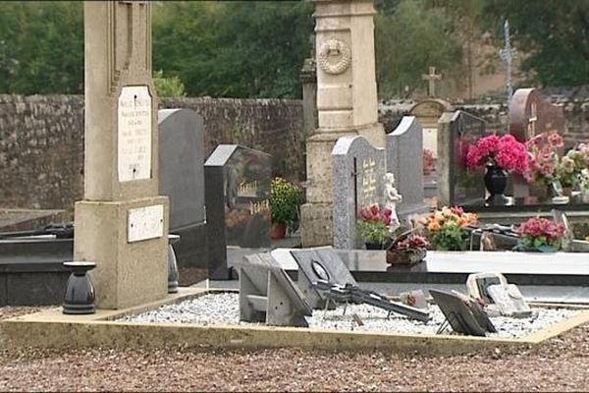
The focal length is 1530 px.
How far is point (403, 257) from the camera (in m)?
13.219
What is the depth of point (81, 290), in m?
10.148
